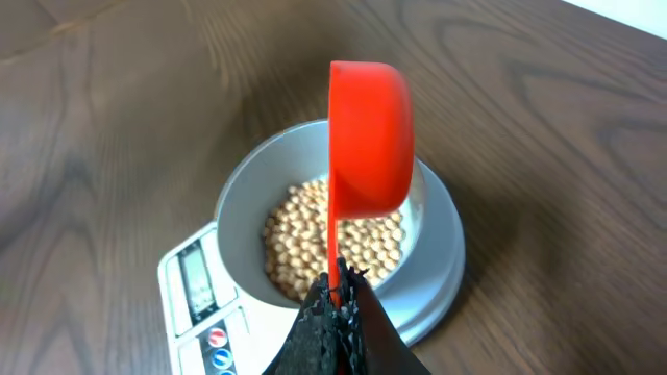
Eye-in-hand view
> Depth reading at pixel (515,324) (cm)? Round it. Answer in JSON.
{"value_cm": 20}
> From the camera, how far is pixel (567,185) (cm)? Round it. Answer in JSON.
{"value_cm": 24}
> Need to know the nearer one: pixel (98,15) or pixel (126,157). Answer in JSON.
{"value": "pixel (126,157)"}
> Pixel (598,88) and pixel (80,188): how much farther off is the second one (cm)? Round it. Answer in JSON.
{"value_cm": 12}
> What's the camera's distance to pixel (215,265) (cm)? Round it. Answer in JSON.
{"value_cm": 26}
> Straight-line distance, pixel (515,324) to pixel (126,157) (cm)? Round it. Answer in JSON.
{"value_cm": 42}
